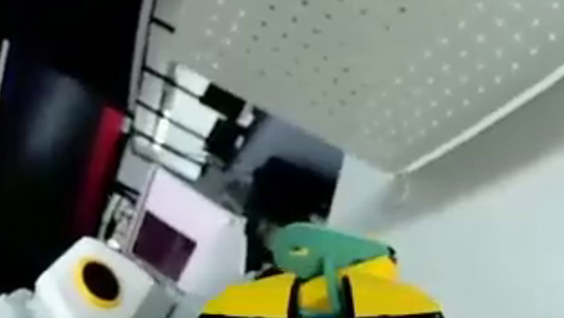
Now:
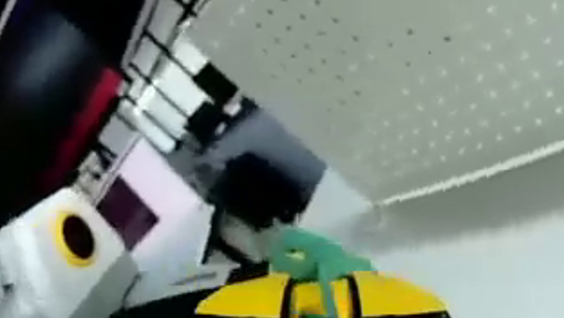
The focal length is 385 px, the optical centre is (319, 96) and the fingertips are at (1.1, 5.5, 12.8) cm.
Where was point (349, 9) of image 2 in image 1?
out of view
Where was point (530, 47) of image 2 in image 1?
out of view
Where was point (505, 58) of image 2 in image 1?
out of view
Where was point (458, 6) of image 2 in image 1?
out of view
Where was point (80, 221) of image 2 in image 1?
[100, 265]
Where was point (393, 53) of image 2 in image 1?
[369, 20]
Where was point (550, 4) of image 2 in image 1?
out of view
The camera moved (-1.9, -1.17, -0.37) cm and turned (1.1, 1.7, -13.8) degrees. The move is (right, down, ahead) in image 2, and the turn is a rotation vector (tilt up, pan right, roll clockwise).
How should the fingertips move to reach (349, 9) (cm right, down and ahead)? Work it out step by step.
Same point in image 1: out of view, so can't triangulate
Depth ≈ 35.6 cm
Right of the camera ≈ 2.8 cm
Down from the camera ≈ -8.2 cm
Offset = (right, down, depth) − fingertips = (2.8, -8.2, 35.6) − (1.1, 5.5, 12.8) = (1.7, -13.7, 22.8) cm
Between the fingers? no
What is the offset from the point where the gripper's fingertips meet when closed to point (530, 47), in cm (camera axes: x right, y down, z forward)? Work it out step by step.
Same point in image 1: out of view, so can't triangulate
Depth ≈ 30.2 cm
Right of the camera ≈ 18.7 cm
Down from the camera ≈ -4.4 cm
Offset = (right, down, depth) − fingertips = (18.7, -4.4, 30.2) − (1.1, 5.5, 12.8) = (17.6, -9.9, 17.4) cm
Between the fingers? no
